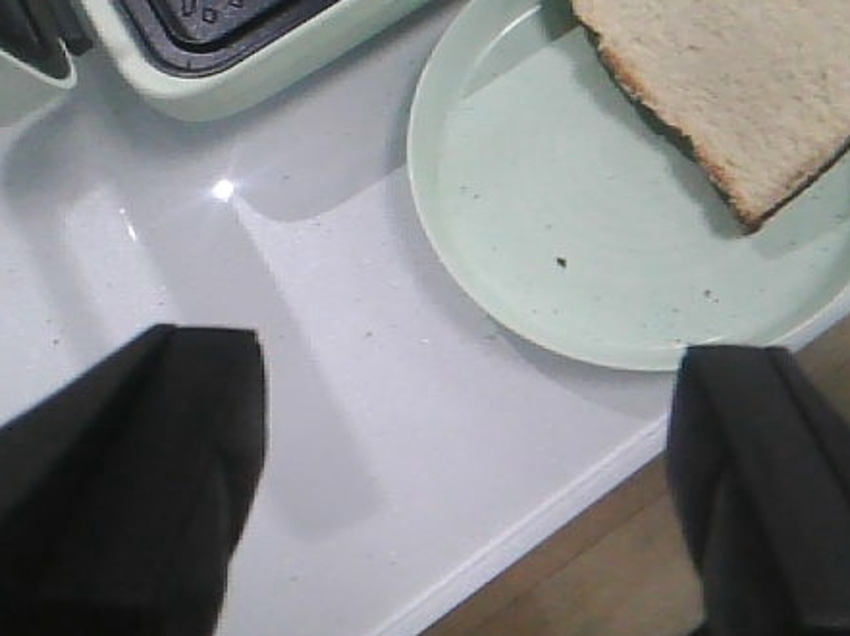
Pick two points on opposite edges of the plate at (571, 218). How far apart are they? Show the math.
Actual size ≈ 17.5 cm
Edges: (422, 77), (836, 292)
Size in pixels = √((836 − 422)² + (292 − 77)²) = 466 px
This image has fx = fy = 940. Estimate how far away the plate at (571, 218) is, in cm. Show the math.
Distance = focal length × actual size ÷ size in pixels = 940 × 17.5 ÷ 466 = 35.3 cm
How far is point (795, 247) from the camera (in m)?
0.353
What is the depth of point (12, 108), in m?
0.302
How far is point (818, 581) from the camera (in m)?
0.075
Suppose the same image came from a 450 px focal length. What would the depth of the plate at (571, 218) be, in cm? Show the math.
Distance = focal length × actual size ÷ size in pixels = 450 × 17.5 ÷ 466 = 16.9 cm
